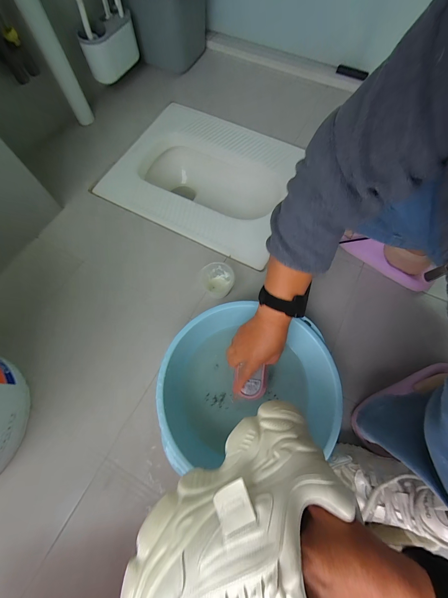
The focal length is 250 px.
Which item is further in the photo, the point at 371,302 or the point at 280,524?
the point at 371,302

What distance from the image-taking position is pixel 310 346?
0.455 m

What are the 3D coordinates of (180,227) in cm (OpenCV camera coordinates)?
(-11.0, -18.2, 63.5)

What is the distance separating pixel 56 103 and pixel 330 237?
2.825 ft

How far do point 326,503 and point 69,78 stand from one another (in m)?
1.075

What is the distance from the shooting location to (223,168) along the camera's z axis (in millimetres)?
789

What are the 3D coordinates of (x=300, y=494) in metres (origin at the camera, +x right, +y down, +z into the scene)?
(0.070, 0.177, 0.227)

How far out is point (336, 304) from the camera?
60.3 centimetres

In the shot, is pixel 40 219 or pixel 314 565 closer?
pixel 314 565

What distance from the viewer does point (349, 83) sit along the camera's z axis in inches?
34.37

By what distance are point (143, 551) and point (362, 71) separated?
1312 millimetres

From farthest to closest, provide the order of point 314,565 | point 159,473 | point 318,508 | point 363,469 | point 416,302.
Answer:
point 416,302 → point 159,473 → point 363,469 → point 318,508 → point 314,565

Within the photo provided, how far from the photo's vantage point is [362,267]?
0.608 metres

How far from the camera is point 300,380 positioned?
481 millimetres

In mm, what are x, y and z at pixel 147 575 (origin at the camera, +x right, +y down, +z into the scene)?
(-66, 241, 218)

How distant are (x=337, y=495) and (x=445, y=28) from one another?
1.175 ft

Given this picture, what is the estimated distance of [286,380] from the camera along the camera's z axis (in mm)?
487

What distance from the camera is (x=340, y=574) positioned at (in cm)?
19.0

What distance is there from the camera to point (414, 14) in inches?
31.17

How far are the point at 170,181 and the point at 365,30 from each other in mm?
773

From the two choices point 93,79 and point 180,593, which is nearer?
point 180,593

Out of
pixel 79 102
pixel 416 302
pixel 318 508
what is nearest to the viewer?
pixel 318 508

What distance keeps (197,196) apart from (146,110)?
1.380 ft
